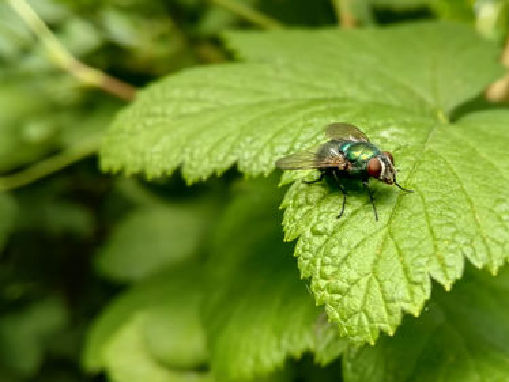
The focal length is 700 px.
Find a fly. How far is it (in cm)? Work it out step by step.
Pixel: (346, 161)
Edge pixels: (276, 161), (411, 191)
Size in the image = √((411 − 276)² + (191 − 161)²) = 138 px
Real size ≈ 1.2 cm
Depth = focal length × real size / size in the image = 700 × 1.2 / 138 = 6.1 cm
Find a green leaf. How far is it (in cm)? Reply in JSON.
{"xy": [403, 123], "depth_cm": 6.4}
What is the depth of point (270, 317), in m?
0.07
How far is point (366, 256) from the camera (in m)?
0.05
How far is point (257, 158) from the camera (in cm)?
6.2
